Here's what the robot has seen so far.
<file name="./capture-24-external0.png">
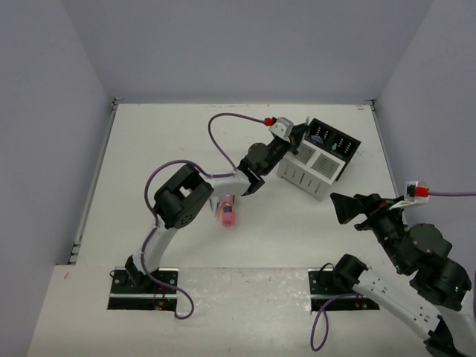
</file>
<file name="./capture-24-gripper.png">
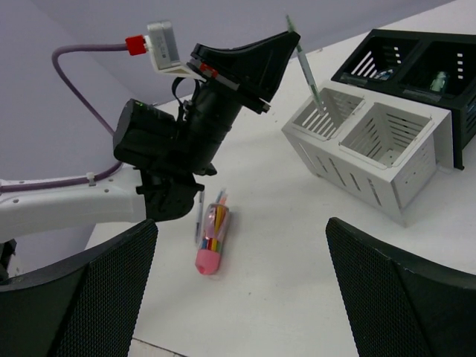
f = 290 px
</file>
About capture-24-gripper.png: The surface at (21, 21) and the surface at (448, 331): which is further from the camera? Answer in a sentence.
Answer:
It would be the surface at (21, 21).
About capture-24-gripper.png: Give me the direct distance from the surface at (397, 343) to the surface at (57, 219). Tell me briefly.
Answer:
Straight line: 36.8 centimetres.
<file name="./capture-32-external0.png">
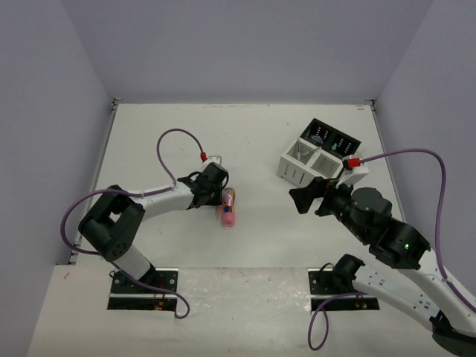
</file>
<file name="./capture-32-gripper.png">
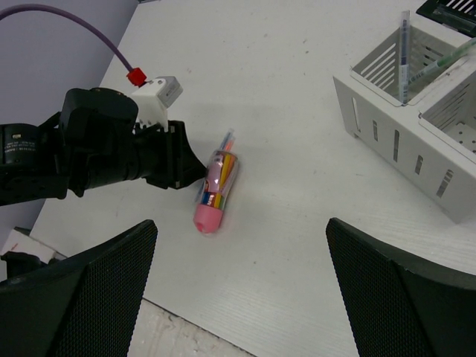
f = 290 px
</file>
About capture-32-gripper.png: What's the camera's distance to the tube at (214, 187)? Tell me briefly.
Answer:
Estimated at 45.9 centimetres.
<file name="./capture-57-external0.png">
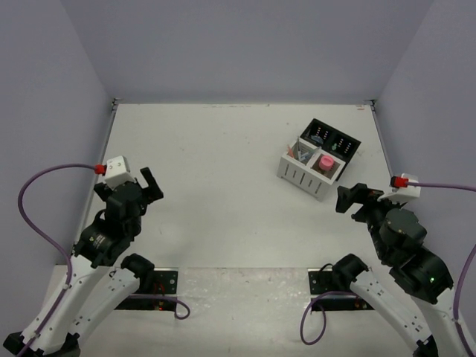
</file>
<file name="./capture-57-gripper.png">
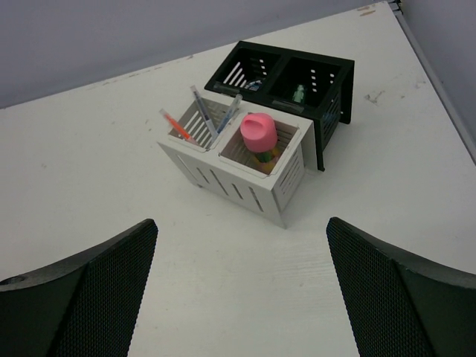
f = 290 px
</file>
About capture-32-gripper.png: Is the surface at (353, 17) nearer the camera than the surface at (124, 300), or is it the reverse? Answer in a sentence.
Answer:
That's the surface at (124, 300).
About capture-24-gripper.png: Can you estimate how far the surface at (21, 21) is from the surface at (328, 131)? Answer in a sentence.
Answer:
It's about 89.3 centimetres.
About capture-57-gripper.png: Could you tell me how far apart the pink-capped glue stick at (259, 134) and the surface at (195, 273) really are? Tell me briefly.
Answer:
About 23.6 centimetres, straight-line.
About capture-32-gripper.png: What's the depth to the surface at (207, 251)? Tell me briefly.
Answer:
47.0 centimetres from the camera.
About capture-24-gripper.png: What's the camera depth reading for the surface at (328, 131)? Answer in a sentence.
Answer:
It's about 49.4 centimetres away.
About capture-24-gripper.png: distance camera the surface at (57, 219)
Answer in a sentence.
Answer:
Its depth is about 34.0 centimetres.
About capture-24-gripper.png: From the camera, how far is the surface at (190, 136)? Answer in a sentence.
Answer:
It's 34.8 centimetres away.
